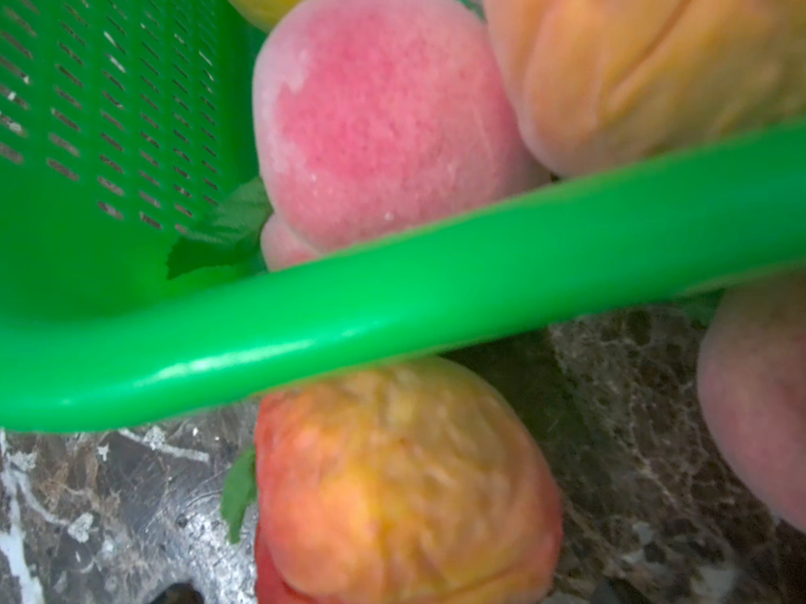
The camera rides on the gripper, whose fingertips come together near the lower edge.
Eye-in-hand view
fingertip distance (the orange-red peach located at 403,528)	3.3 cm.
